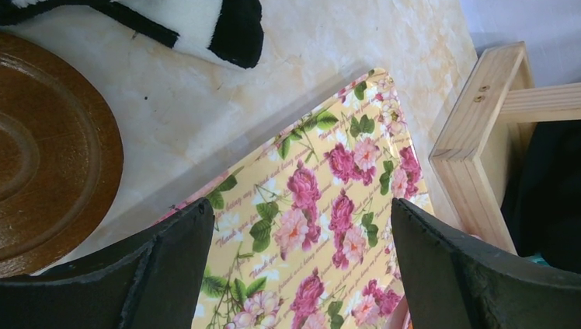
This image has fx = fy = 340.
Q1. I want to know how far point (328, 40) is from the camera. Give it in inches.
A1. 11.2

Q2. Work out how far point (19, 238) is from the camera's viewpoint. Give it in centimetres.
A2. 15.1

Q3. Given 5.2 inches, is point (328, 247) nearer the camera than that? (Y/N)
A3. N

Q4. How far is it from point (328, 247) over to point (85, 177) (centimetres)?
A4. 18.6

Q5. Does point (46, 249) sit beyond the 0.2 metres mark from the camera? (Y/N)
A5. N

